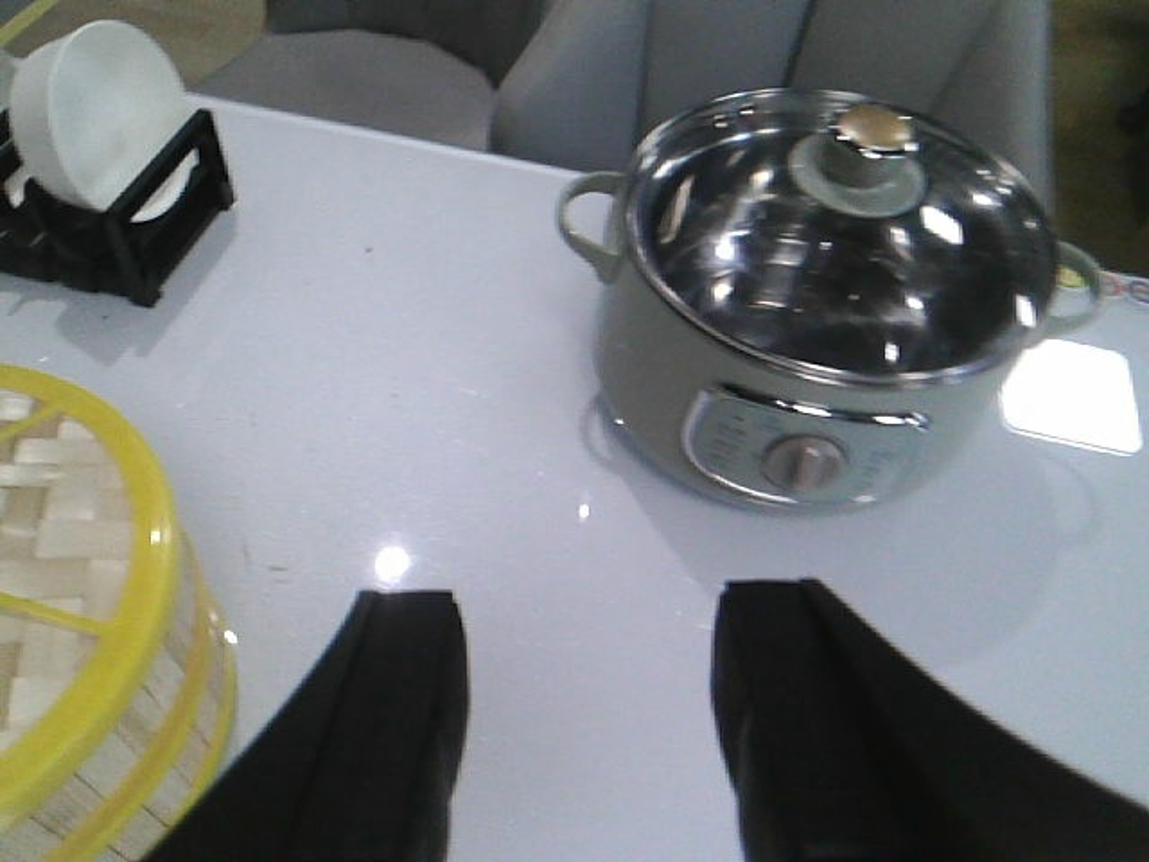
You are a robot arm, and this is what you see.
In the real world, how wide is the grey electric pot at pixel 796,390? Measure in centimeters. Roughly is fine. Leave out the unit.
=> 26
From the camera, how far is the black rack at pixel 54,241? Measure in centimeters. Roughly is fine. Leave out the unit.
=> 60
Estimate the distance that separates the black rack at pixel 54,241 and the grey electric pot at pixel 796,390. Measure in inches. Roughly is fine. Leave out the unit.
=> 20
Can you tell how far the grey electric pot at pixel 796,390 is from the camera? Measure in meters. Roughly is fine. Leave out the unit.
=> 0.43
